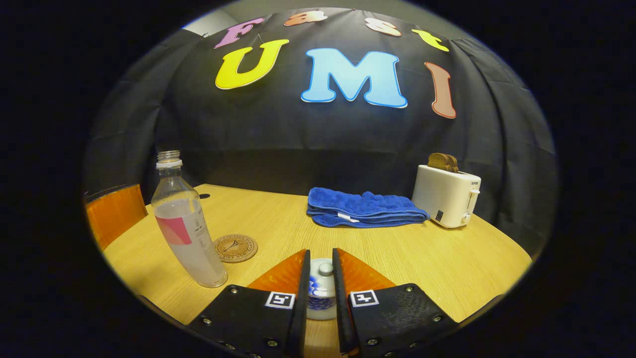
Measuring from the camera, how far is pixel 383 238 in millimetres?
307

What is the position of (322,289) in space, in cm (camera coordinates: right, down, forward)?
(0.2, 9.6, 10.0)

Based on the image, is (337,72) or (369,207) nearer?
(369,207)

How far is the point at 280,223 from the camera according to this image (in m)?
0.363

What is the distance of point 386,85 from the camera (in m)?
0.453

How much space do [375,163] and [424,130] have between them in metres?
0.260

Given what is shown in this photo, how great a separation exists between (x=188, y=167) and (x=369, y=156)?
0.849m

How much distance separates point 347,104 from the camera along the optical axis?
1.623 feet

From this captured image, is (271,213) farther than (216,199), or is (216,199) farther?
(216,199)

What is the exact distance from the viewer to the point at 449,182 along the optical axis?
31.0 cm

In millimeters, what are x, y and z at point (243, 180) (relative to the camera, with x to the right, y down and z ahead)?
(-312, -12, 605)

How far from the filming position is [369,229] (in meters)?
0.352

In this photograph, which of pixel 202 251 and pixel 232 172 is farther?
pixel 232 172

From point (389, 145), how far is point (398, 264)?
0.447 metres

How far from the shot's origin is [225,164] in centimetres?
59.1

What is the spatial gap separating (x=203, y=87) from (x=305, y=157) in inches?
27.24

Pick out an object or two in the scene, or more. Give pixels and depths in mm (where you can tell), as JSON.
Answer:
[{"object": "water bottle", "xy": [186, 223]}, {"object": "folded towel", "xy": [362, 208], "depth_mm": 417}, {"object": "teapot", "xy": [320, 293], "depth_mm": 96}, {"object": "toaster", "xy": [447, 195], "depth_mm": 316}, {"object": "table", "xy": [447, 268]}, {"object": "coaster", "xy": [235, 248], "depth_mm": 230}]

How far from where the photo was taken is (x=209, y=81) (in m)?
0.483
